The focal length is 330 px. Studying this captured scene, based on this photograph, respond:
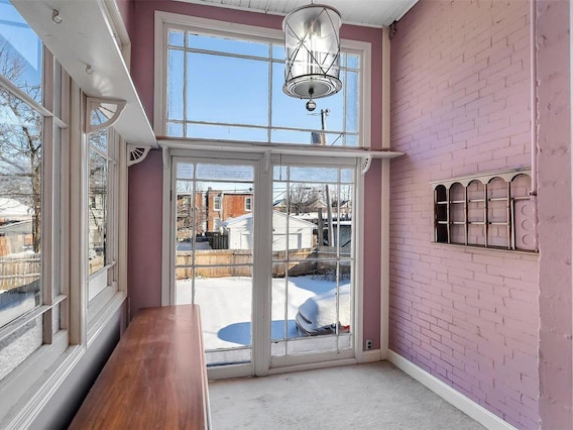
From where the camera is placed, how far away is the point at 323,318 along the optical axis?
3.47 m

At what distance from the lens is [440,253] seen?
2.93 meters

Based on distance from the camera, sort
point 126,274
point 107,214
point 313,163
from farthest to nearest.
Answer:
point 313,163 > point 126,274 > point 107,214

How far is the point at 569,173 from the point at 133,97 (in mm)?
1659

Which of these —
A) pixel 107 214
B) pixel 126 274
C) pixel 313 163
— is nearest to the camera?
pixel 107 214

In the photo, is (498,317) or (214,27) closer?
(498,317)

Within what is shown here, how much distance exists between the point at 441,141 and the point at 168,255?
2.63m

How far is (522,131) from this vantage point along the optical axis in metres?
2.24

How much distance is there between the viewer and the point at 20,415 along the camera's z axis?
95 centimetres

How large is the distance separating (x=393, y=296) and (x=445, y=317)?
27.7 inches

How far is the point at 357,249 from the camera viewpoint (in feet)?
11.5

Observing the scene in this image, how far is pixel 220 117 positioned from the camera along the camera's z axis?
3121 millimetres

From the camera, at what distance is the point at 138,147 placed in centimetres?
277

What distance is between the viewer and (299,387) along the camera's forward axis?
2.97m

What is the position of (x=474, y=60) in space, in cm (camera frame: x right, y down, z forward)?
(145, -120, 260)

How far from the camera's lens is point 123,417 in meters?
1.24

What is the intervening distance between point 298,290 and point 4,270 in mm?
2632

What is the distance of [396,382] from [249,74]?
3.26 meters

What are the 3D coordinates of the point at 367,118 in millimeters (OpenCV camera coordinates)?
(854, -1021, 3518)

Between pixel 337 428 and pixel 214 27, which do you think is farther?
pixel 214 27

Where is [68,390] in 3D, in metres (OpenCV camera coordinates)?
(-0.92, 0.74, 1.35)

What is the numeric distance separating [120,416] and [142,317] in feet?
4.15
